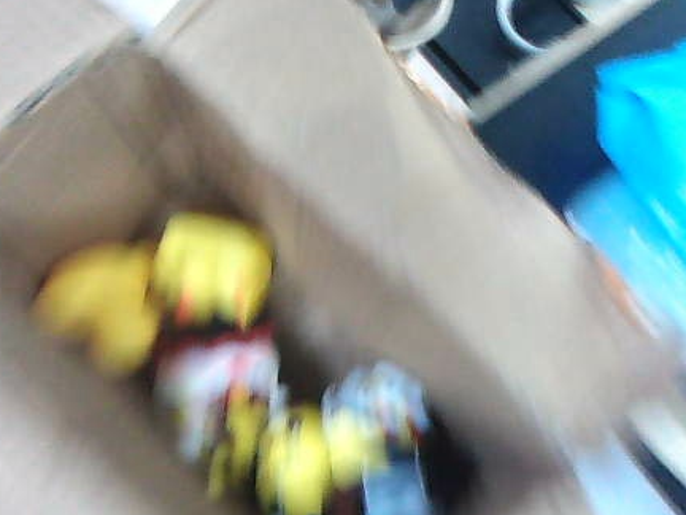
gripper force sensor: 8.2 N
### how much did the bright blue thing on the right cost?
i can't tell what it cost from a photo.

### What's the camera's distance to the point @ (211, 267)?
Approximately 30.9 cm.

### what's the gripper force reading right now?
the gripper force sensor reads 8.2 N.

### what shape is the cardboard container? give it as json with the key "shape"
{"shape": "rectangular box"}

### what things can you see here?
there's an open cardboard box with some blurry yellow, white and red items in it, plus something bright blue off to the right.

